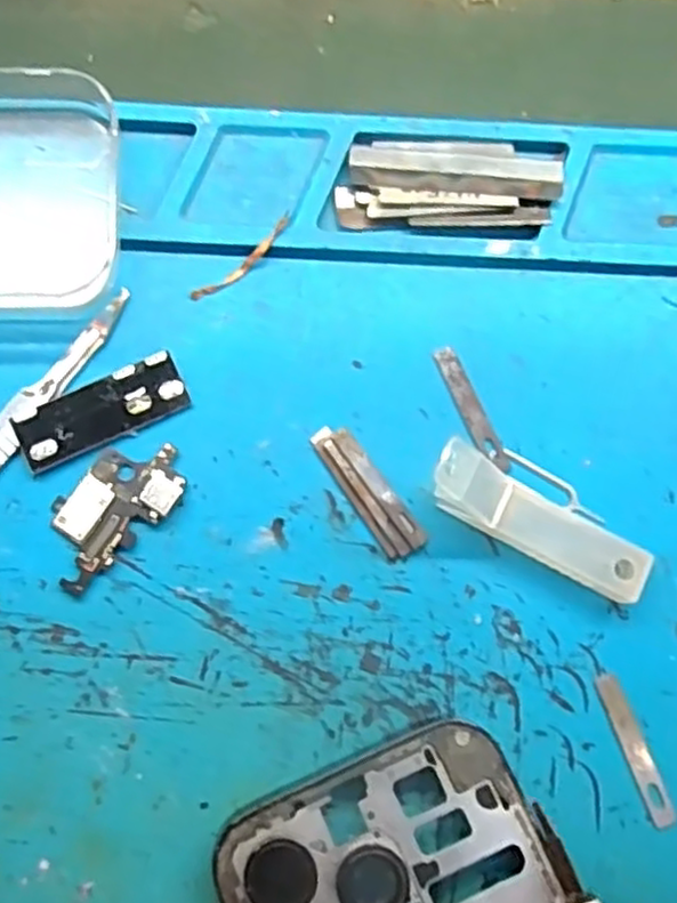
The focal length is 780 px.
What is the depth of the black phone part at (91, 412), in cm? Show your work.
Opposite edges: (19, 450), (181, 378)
Real span ≈ 4.5 cm
Apparent span = √((181 − 19)² + (450 − 378)²) = 177 px
Depth = focal length × real span / apparent span = 780 × 4.5 / 177 = 19.8 cm
